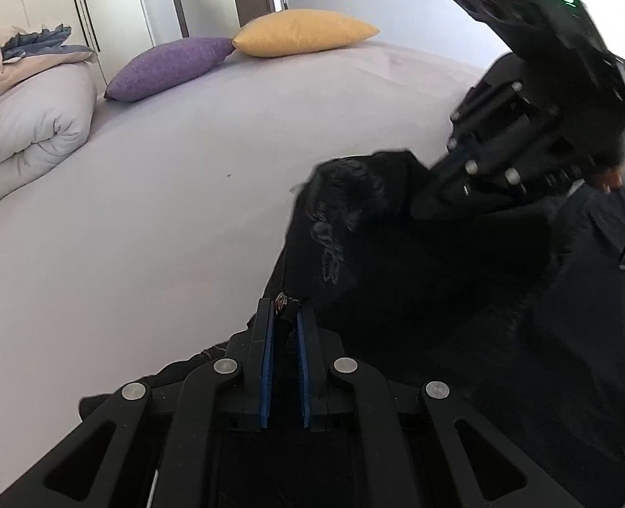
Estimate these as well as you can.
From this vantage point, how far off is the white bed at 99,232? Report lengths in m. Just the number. 0.310
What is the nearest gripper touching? It appears to be gripping a piece of black fabric.
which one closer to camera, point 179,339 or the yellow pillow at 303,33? point 179,339
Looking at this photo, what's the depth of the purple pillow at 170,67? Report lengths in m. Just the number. 0.635
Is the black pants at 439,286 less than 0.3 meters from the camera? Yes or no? yes
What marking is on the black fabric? It has a faint, grey, looping design that looks like stitching or script.
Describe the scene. A bed with a pale sheet has a purple pillow and a yellow pillow at its far side, with folded bedding on the left. Dark clothing lies in the foreground, where two black grippers are working. Pale walls or cupboards are visible behind the bed.
